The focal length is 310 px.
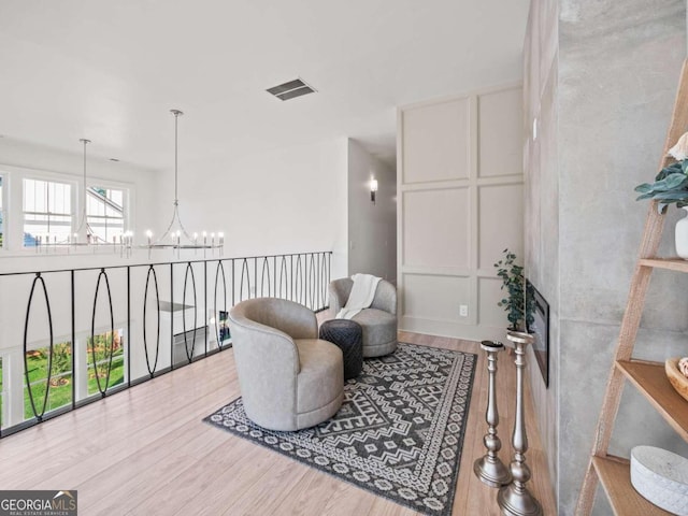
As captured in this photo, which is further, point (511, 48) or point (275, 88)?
point (275, 88)

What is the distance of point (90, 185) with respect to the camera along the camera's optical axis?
629 centimetres

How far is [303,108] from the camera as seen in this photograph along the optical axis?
402 centimetres

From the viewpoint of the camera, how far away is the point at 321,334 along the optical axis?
8.80 feet

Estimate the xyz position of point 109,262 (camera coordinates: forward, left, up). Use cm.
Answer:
(657, 499, -10)

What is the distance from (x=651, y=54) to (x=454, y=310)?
2.95m

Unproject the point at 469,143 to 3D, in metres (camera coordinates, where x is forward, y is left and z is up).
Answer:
(3.61, -1.46, 1.33)

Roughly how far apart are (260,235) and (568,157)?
5.25 meters

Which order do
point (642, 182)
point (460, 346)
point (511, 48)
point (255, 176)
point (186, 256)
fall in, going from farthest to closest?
point (186, 256) → point (255, 176) → point (460, 346) → point (511, 48) → point (642, 182)

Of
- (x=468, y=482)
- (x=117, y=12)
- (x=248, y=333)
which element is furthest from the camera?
(x=117, y=12)

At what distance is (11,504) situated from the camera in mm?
1423

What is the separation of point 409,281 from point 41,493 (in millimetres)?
3527

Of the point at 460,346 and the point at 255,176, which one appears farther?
the point at 255,176

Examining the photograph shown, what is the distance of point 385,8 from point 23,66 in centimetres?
347

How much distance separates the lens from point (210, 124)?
4.56 m

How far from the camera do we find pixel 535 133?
7.00ft

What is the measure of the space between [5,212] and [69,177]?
117 centimetres

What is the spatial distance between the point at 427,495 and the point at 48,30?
417 cm

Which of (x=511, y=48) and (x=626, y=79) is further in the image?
(x=511, y=48)

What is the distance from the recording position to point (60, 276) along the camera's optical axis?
5.70 m

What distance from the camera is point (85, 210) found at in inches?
244

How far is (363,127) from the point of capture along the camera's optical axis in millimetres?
4680

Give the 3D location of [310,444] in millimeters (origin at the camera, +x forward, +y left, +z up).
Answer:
(1841, 202, -1110)
